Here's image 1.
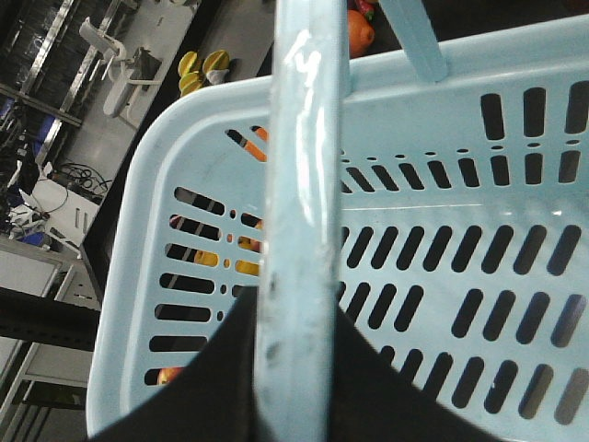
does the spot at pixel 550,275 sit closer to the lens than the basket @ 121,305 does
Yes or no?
No.
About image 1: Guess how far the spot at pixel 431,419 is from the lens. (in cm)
7 centimeters.
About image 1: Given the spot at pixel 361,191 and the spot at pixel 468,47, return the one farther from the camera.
The spot at pixel 361,191.
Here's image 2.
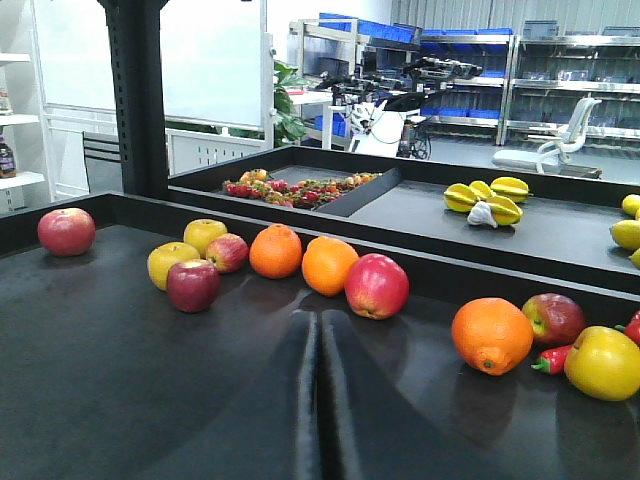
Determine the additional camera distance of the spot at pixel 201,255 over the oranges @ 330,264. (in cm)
12 centimeters.
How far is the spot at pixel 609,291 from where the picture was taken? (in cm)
71 centimeters.
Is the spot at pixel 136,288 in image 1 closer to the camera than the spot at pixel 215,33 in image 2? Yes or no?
Yes.
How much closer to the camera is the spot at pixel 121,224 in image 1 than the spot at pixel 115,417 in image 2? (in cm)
29 centimeters.
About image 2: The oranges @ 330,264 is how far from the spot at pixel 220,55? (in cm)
119 centimeters.
